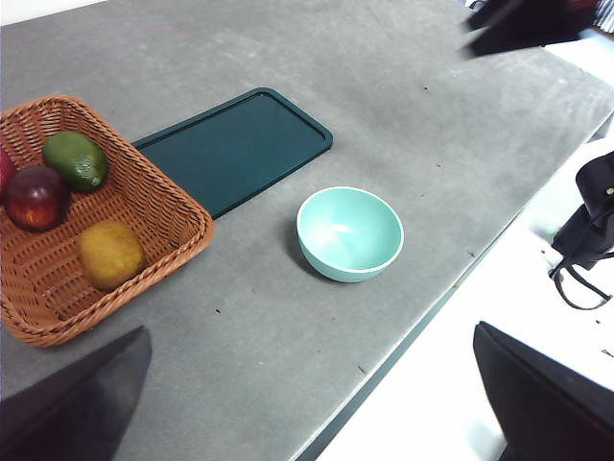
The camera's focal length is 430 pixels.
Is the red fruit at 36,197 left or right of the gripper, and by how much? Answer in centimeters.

Left by 27.6 cm.

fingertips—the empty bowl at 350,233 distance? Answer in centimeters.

41.1 cm.

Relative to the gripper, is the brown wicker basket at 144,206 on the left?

Yes.

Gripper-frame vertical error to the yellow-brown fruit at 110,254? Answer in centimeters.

Down by 9.4 cm.

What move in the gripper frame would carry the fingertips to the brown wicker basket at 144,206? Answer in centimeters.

Left by 19.2 cm, down by 7.6 cm, forward by 36.5 cm.

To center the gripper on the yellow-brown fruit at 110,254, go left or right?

Left.

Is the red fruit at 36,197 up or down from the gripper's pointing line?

Down.

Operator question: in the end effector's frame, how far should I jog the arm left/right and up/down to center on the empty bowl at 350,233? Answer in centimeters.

Right by 4.3 cm, down by 11.9 cm.

